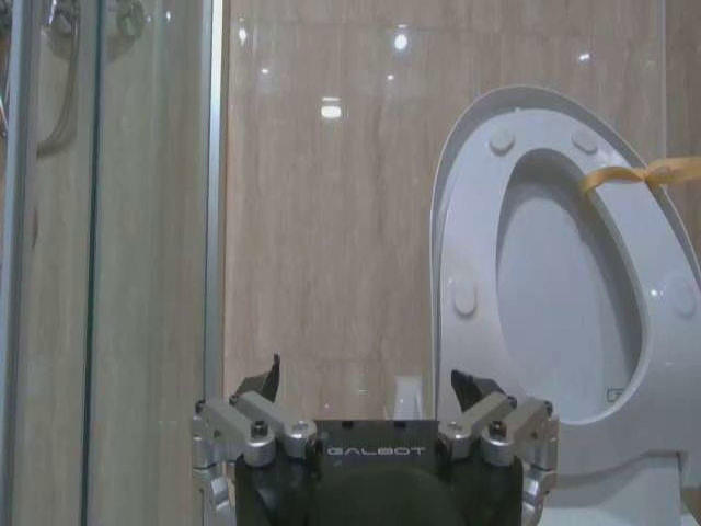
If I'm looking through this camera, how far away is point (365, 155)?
Estimated at 841 mm.
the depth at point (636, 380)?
454 mm.
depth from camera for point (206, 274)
Approximately 742 mm.
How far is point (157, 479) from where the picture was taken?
Roughly 587 mm.
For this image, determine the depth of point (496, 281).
Approximately 484 mm.
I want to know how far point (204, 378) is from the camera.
About 716 mm from the camera.
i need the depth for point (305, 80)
840 mm, roughly.
